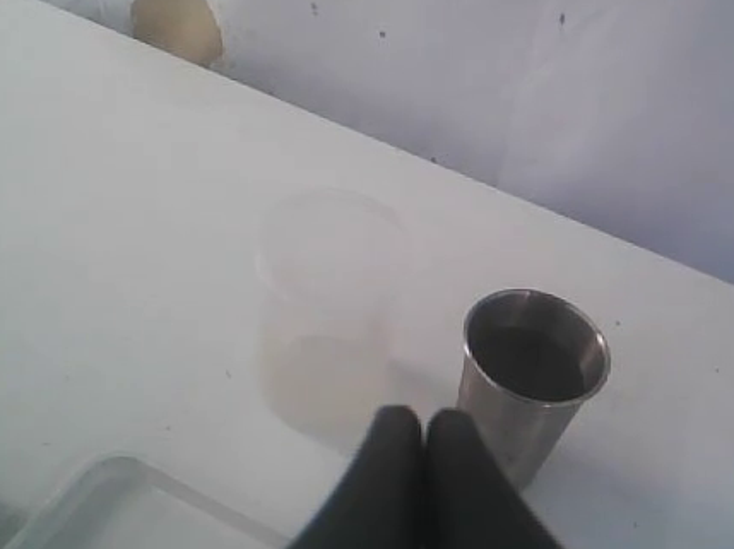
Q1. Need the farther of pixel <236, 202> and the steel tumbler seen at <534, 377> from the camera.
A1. pixel <236, 202>

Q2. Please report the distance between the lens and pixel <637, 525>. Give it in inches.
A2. 22.0

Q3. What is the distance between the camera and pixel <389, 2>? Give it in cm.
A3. 78.2

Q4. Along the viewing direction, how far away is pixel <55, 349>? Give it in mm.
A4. 618

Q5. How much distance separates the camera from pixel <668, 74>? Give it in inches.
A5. 27.7

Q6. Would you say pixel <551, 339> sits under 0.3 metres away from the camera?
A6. no

